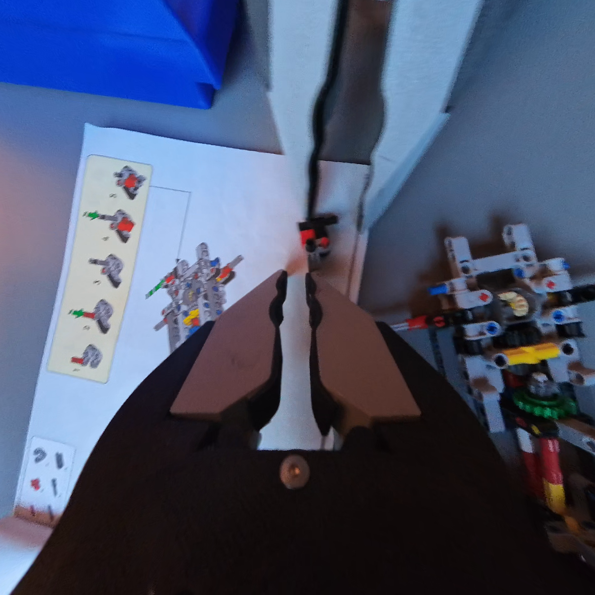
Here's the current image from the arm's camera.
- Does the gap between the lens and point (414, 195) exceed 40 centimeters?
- No.
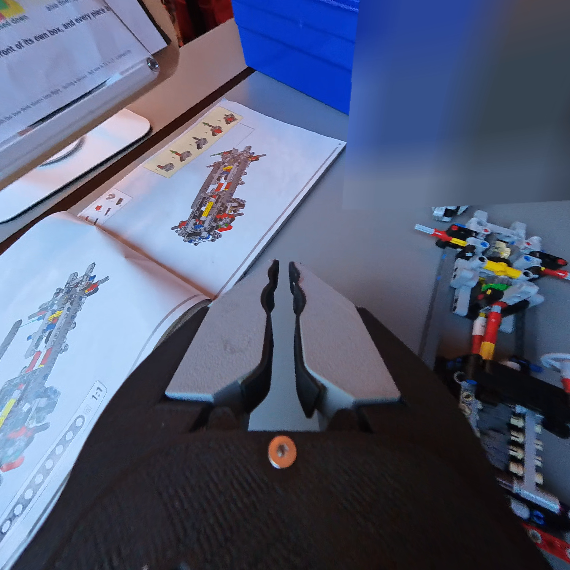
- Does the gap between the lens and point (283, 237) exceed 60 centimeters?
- No.
